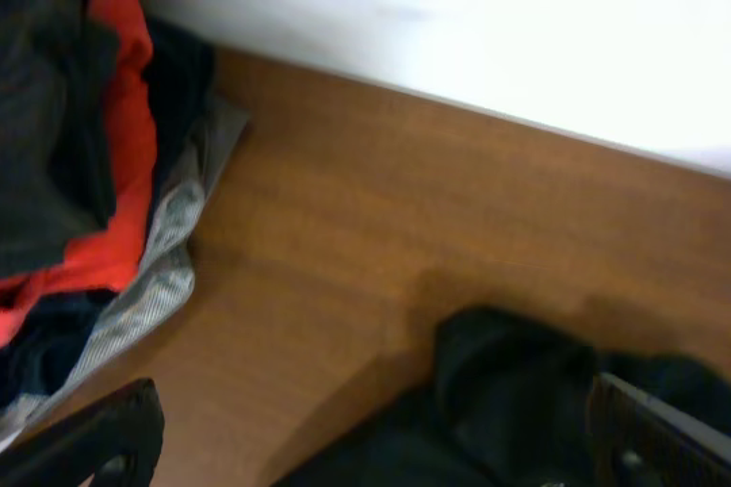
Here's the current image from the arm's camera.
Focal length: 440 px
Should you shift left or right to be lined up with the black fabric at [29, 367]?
Left
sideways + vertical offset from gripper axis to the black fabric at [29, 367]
Left 188 millimeters and down 91 millimeters
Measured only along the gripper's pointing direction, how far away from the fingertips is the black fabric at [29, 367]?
Roughly 111 millimeters
